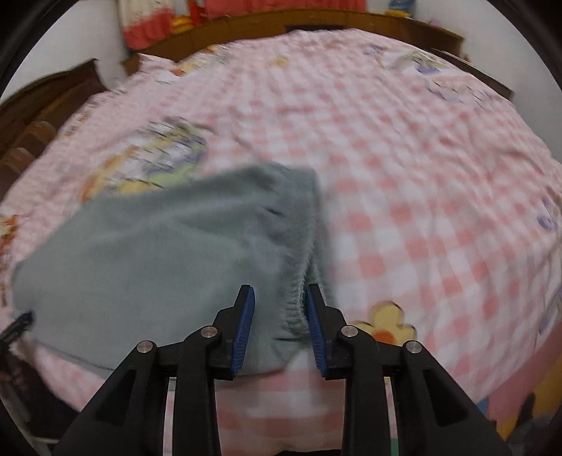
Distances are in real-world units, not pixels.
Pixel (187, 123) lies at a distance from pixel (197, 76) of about 30.6 cm.
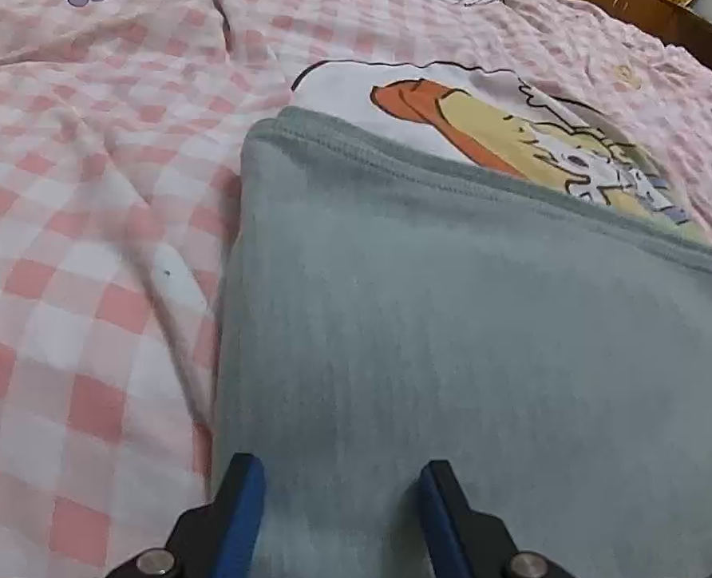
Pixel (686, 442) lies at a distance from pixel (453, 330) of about 10.3 cm.
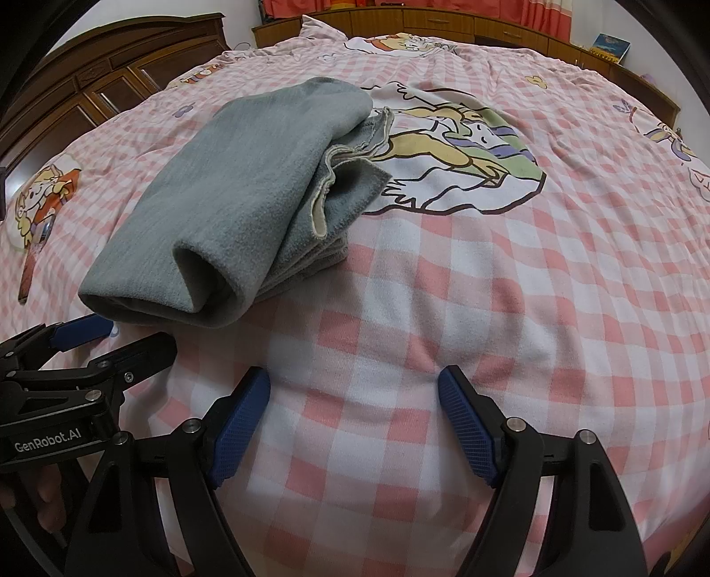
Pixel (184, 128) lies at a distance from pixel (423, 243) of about 44.9 cm.
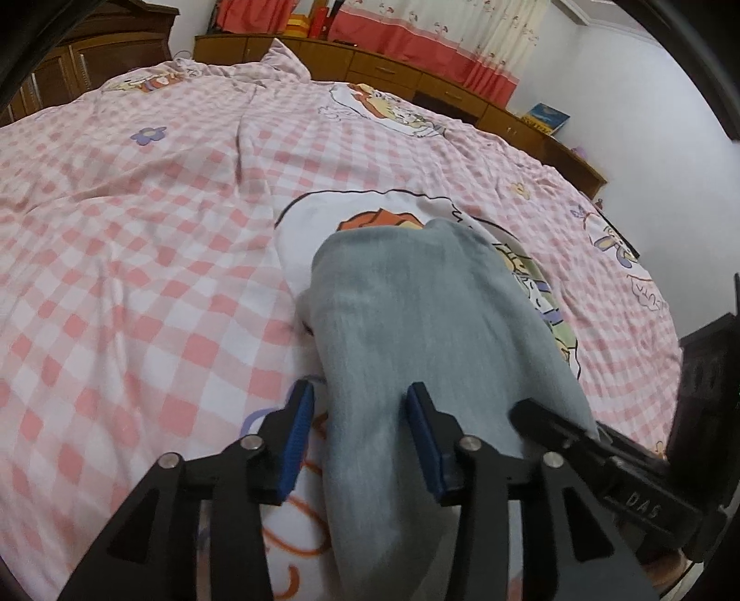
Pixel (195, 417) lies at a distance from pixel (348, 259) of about 10.7 cm.
